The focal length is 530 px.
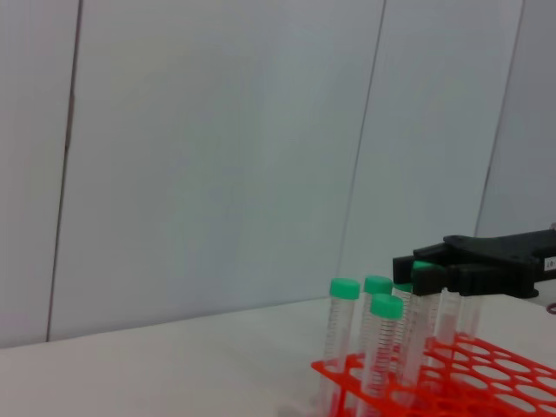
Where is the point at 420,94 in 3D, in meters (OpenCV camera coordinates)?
(0.208, -0.164, 0.747)

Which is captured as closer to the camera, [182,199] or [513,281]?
[513,281]

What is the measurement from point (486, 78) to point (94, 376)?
73.0 centimetres

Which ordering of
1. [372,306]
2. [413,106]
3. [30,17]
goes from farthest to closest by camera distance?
[413,106] > [30,17] > [372,306]

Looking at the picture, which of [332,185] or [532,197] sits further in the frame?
[532,197]

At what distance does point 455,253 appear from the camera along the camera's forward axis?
385 millimetres

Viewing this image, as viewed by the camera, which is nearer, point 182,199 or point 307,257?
point 182,199

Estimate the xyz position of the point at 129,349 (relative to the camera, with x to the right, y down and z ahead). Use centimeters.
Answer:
(-12.5, 12.2, 46.7)

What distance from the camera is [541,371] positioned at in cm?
44.4

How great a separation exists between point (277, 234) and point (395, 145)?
0.230 m

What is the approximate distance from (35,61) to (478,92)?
0.669 meters

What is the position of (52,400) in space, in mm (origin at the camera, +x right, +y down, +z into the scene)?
(-152, 132, 370)

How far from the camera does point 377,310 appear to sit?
1.104 ft

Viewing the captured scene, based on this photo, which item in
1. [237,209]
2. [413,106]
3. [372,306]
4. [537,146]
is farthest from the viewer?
[537,146]

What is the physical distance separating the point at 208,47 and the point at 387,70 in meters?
0.276

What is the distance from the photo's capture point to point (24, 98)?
1.365 feet

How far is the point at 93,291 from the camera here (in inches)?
19.32

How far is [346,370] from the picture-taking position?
1.196 feet

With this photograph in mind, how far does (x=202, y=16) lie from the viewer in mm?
498

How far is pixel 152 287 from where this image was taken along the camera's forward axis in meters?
0.532

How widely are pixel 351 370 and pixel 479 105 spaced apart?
625 millimetres

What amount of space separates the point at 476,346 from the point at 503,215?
47.9cm

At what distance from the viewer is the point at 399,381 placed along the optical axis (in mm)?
355
